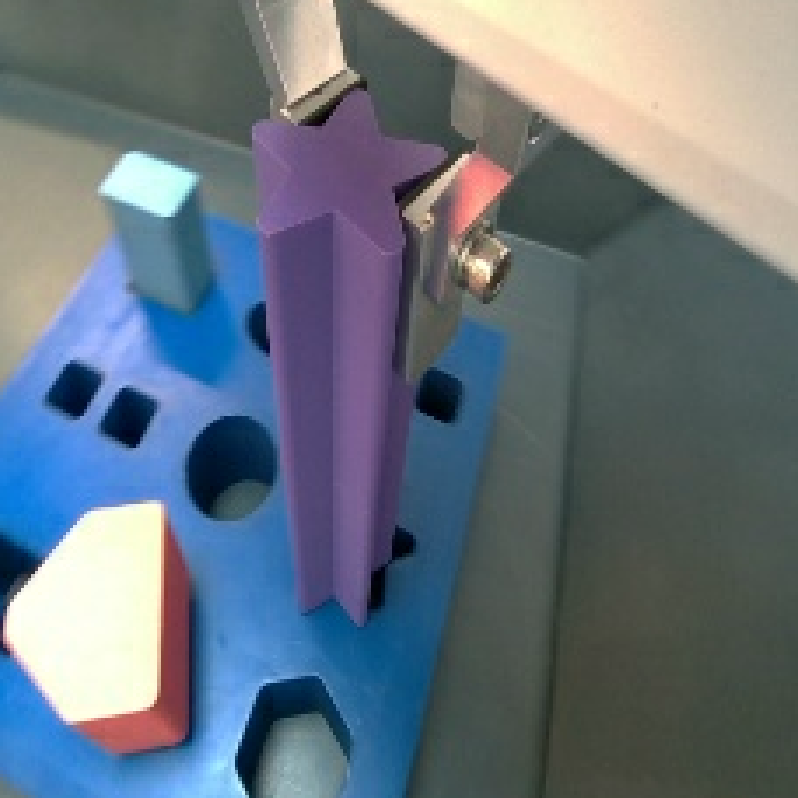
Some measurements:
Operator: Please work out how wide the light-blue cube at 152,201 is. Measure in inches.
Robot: 1.6
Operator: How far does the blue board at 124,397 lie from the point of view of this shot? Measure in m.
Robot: 0.274
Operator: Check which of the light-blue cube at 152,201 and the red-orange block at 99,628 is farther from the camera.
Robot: light-blue cube
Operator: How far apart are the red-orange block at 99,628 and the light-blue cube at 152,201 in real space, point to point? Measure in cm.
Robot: 15.3
